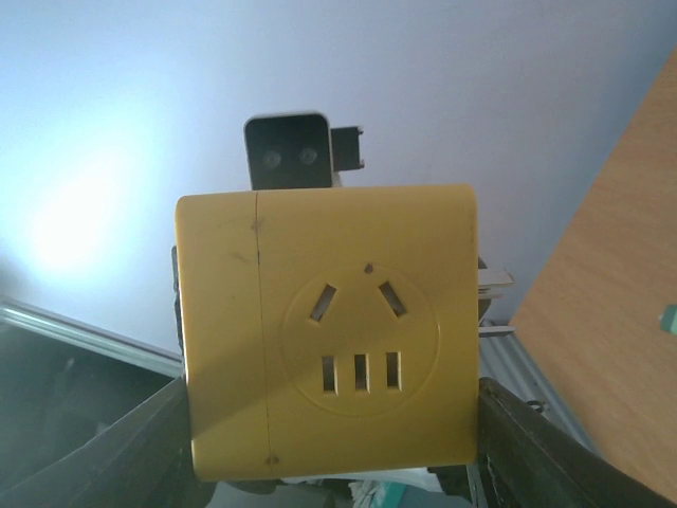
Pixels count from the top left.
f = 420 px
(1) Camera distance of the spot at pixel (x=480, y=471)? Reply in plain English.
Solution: It's 67 mm away.
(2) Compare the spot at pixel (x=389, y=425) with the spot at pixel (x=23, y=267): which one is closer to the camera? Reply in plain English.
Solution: It's the spot at pixel (x=389, y=425).
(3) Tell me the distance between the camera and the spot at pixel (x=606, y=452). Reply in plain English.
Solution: The spot at pixel (x=606, y=452) sits about 424 mm away.
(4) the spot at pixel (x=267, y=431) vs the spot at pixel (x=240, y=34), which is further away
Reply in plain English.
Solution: The spot at pixel (x=240, y=34) sits farther back.
